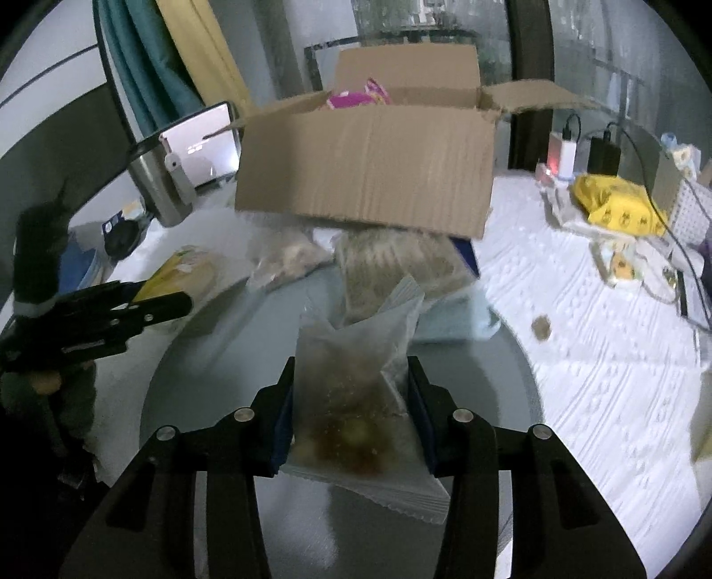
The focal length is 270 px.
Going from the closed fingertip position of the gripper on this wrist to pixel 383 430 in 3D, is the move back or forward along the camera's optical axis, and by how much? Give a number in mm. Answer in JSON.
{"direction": "back", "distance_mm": 44}

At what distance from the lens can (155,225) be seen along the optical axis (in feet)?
1.406

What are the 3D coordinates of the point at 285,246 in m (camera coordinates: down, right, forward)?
(-0.040, -0.060, 0.239)

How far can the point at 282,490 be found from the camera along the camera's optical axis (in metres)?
0.131

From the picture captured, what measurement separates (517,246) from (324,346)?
23.0 centimetres

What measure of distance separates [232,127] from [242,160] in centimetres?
7.3

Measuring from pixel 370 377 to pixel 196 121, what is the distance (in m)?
0.590

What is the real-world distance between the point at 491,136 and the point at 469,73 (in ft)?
0.905

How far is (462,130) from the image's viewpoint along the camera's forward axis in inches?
7.27

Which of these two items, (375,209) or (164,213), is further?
(164,213)

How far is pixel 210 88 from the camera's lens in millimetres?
392

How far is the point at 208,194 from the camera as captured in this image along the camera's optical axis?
449 mm

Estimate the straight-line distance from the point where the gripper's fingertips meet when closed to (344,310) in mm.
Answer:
61

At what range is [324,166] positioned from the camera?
232 millimetres

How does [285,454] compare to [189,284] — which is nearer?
[285,454]

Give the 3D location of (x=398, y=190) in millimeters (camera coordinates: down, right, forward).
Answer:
(-82, 37, 213)

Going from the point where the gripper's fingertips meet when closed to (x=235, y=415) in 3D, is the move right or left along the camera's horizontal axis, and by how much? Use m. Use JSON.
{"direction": "left", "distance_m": 0.038}

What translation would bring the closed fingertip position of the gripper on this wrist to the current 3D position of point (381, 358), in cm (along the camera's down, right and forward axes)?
(-1.1, 1.0, -2.7)

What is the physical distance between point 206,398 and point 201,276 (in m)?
0.097

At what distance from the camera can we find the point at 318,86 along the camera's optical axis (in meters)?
1.551

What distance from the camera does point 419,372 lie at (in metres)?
0.101

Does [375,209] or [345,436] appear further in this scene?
[375,209]

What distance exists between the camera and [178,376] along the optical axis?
7.77 inches

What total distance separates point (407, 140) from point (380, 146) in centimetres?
2.4

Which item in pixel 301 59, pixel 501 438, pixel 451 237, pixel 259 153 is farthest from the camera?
pixel 301 59

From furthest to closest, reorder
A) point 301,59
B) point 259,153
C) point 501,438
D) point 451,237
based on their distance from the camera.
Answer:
point 301,59 → point 259,153 → point 451,237 → point 501,438

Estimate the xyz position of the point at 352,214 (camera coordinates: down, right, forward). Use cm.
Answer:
(-6.6, 0.0, 23.1)
